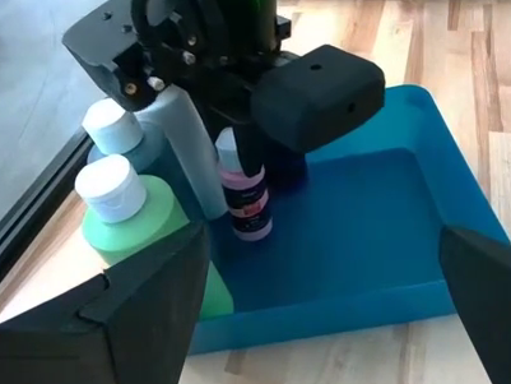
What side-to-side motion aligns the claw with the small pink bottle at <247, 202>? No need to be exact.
Left: 0.04 m
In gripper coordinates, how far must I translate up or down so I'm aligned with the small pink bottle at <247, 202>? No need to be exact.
Down: 0.07 m
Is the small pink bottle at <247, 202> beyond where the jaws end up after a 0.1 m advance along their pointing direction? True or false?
True
